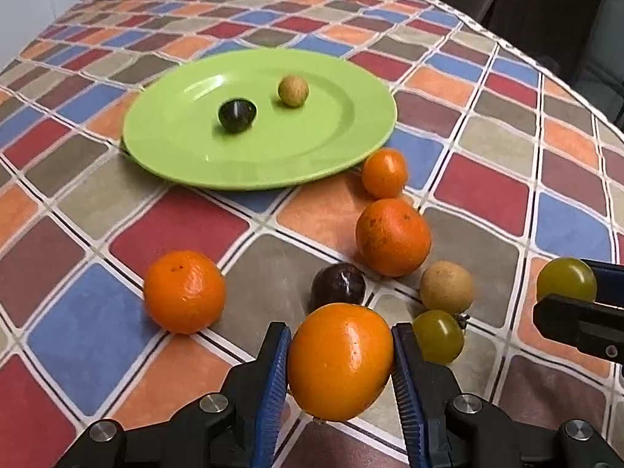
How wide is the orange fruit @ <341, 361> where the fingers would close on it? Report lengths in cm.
around 3.0 centimetres

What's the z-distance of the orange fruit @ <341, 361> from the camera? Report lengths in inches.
around 3.9 inches

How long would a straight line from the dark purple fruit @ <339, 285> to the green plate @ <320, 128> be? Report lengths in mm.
around 155 millimetres

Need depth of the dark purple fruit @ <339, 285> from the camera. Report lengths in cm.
around 17.3 centimetres

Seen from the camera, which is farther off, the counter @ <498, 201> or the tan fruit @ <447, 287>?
the counter

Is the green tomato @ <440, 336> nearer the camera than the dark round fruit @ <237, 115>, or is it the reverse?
the green tomato

